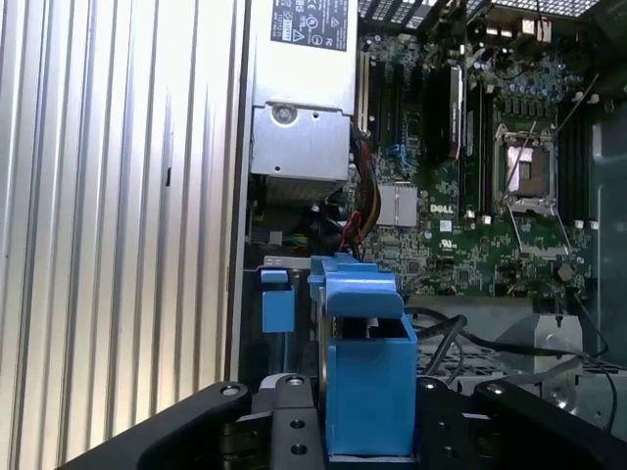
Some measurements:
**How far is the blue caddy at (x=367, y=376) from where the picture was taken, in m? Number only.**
0.097

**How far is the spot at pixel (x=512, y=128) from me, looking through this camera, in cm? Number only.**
43.2

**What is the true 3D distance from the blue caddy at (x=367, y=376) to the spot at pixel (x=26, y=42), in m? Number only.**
0.462

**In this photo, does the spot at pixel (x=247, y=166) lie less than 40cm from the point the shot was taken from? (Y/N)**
Y

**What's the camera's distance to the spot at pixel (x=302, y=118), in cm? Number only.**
24.7

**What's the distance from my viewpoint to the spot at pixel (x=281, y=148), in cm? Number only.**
24.3

